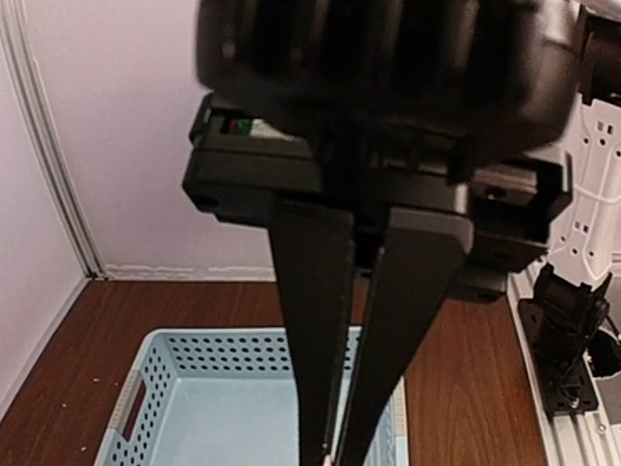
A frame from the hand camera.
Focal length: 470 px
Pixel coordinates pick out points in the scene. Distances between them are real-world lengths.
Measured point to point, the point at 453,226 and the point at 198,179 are 6.1 centimetres apart.
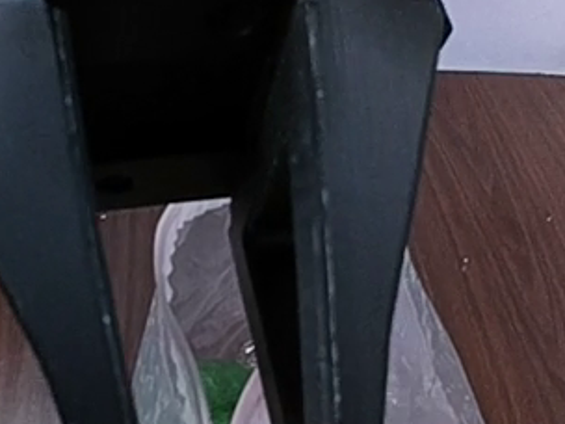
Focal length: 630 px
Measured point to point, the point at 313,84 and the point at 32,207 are 3.6 centimetres apart.
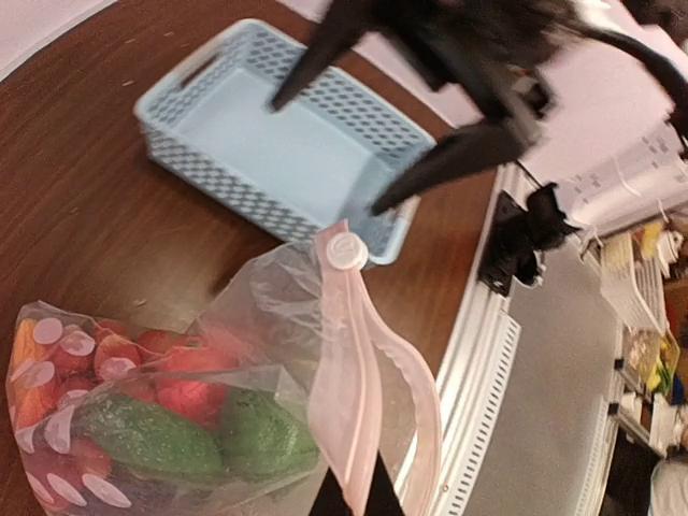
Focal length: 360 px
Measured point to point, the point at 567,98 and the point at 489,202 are 24.7 centimetres apart.
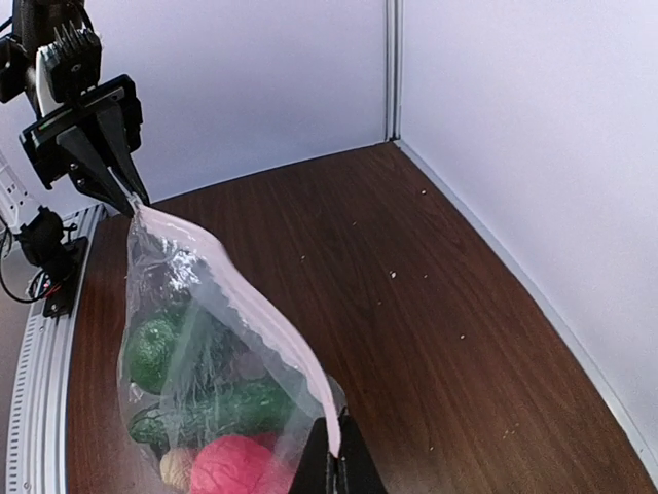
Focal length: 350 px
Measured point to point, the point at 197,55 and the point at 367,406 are 65.1 centimetres apart.
